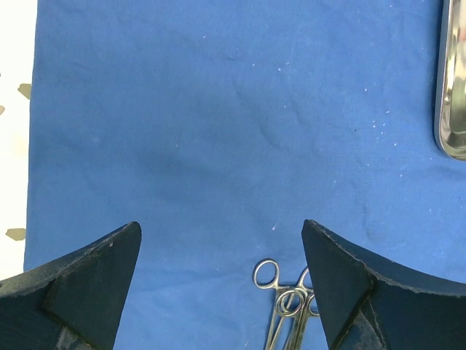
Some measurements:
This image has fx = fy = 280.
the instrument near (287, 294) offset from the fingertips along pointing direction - 0.012 meters
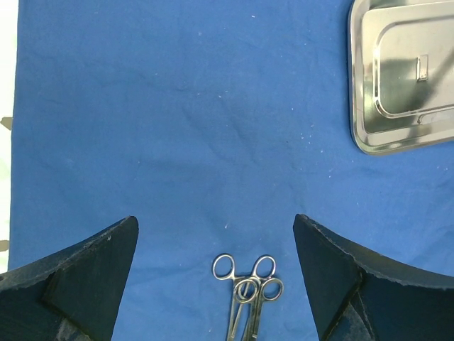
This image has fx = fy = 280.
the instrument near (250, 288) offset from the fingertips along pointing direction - 0.026 meters
